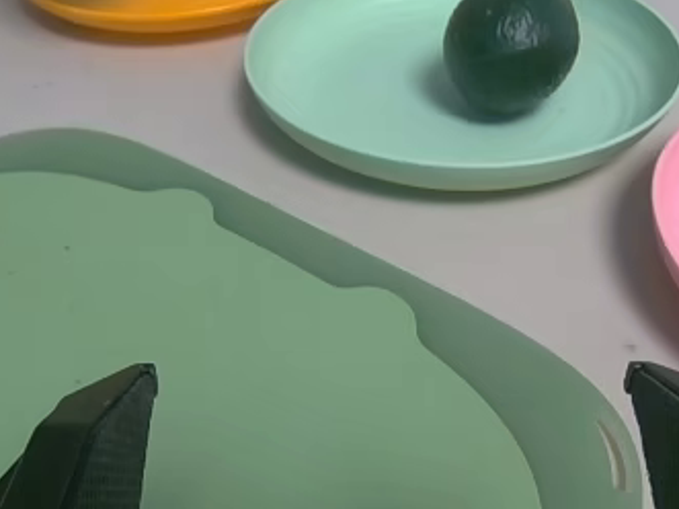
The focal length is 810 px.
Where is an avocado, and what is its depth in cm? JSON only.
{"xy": [511, 31], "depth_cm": 32.8}
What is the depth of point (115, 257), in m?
0.310
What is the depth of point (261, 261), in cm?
30.5
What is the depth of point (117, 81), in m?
0.406
